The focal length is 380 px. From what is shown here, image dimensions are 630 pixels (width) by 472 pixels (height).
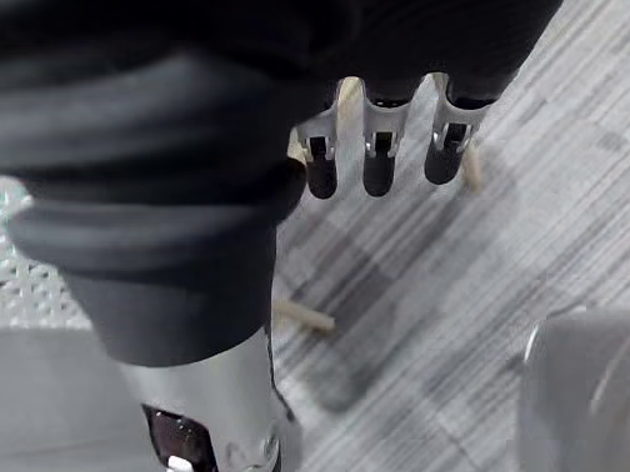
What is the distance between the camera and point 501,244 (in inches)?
21.45

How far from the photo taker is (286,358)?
2.114 ft

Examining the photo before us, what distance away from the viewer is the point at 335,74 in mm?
63

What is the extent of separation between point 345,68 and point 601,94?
0.661 m

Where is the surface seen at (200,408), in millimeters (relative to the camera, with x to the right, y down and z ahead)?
(-21, 32, 68)

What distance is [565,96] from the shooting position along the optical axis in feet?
1.871

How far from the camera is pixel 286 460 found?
589 millimetres

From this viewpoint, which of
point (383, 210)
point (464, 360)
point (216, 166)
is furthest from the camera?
point (383, 210)

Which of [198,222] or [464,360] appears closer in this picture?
[198,222]

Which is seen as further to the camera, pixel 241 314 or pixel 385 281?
pixel 385 281

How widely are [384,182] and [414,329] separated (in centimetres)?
44.5

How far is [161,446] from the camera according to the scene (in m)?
0.074

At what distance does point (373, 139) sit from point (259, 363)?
9.9cm

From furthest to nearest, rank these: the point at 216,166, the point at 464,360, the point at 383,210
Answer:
1. the point at 383,210
2. the point at 464,360
3. the point at 216,166

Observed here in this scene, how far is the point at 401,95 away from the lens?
0.352 ft

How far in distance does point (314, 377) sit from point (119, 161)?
0.615m

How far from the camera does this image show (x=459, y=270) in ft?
1.839

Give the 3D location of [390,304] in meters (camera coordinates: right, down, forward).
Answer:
(0.123, 0.109, 0.593)

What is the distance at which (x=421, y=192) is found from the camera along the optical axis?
628 mm

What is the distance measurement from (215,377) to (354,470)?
0.578 metres

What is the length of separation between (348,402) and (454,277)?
257 millimetres

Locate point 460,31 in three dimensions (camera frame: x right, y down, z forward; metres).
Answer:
(0.023, -0.032, 0.062)

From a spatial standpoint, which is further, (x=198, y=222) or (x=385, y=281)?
(x=385, y=281)
